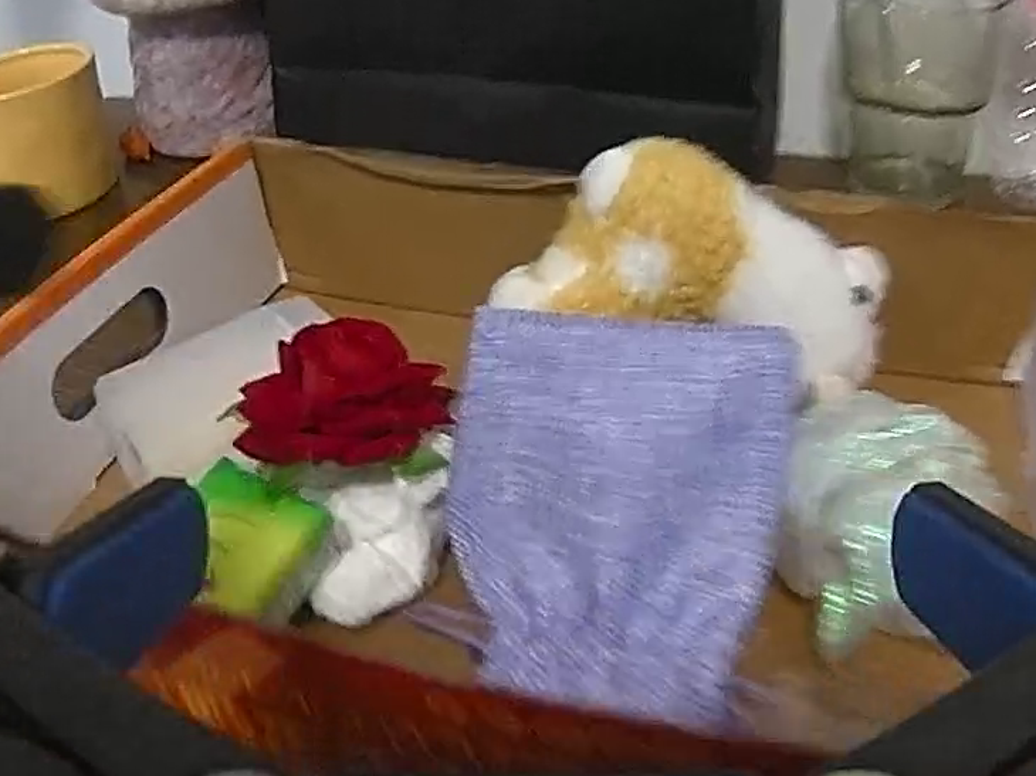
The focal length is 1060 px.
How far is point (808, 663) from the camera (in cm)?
27.3
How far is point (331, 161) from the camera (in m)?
0.427
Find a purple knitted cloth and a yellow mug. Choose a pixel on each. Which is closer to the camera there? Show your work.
Purple knitted cloth: at (618, 474), depth: about 28.7 cm
Yellow mug: at (26, 117), depth: about 51.4 cm
Compare the depths: 28.7 < 51.4
Answer: purple knitted cloth
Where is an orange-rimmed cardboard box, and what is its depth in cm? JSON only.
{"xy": [1004, 328], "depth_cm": 36.9}
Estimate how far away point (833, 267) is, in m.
0.349
